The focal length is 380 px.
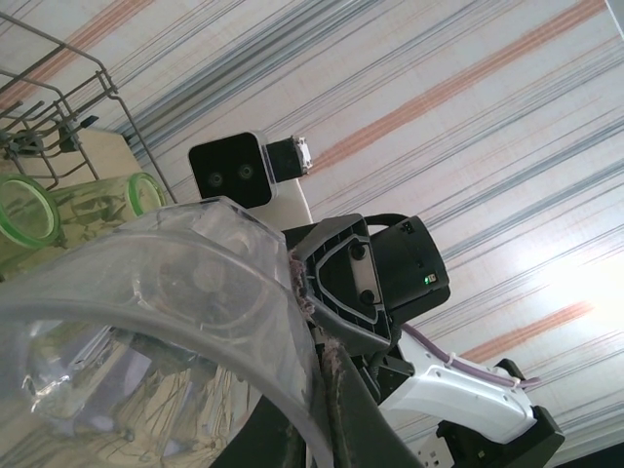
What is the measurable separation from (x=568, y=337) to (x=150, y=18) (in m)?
0.978

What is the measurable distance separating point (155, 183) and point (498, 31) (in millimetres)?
709

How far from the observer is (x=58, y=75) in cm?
54.5

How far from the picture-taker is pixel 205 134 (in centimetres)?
82.0

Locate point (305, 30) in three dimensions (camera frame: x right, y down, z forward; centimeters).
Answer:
(-0.5, -40.0, 75.2)

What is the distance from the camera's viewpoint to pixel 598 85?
72.5cm

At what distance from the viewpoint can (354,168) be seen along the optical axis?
0.797 meters

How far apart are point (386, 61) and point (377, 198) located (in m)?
0.274

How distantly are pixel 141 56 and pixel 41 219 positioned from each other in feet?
1.325

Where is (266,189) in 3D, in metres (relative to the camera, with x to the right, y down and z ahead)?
(-0.023, -0.023, 0.210)

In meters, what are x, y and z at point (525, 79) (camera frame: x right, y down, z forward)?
(0.425, -0.298, 0.738)

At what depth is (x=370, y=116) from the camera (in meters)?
0.779

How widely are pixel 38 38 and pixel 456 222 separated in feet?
2.472

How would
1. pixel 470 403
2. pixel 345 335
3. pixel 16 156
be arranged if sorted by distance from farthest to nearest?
pixel 16 156
pixel 470 403
pixel 345 335

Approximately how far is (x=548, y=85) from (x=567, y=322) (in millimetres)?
487

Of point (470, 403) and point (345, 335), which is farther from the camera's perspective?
point (470, 403)

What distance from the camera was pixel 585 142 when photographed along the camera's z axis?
741mm

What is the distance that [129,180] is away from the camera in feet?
1.200

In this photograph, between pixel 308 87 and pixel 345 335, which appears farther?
pixel 308 87

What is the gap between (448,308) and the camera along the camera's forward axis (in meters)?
0.816

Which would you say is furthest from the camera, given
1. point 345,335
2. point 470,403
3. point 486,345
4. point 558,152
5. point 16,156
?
point 486,345

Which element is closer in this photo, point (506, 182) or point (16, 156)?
point (16, 156)

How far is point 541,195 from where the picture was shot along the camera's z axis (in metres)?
0.764
